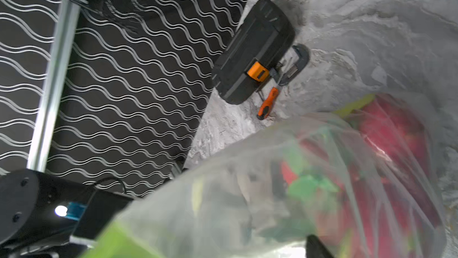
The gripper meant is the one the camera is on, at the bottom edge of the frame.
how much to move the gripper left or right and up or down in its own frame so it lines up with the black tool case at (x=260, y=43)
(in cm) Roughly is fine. Shift 2cm to the right and 9cm up.
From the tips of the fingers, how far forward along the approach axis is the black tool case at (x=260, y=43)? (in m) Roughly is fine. 0.44m ahead.
